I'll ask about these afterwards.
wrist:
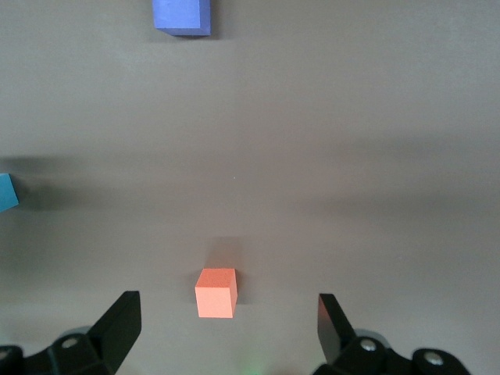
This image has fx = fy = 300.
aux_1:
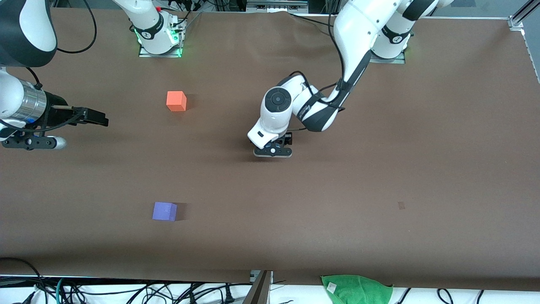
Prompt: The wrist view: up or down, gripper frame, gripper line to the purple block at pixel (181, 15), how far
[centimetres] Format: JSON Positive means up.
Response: {"up_cm": 24.9}

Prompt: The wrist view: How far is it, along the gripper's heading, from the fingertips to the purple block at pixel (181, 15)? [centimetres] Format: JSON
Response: {"estimate_cm": 24.0}

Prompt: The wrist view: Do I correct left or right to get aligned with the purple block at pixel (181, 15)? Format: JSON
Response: {"estimate": "left"}

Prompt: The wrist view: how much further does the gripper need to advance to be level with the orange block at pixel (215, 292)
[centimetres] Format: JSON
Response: {"estimate_cm": 33.3}

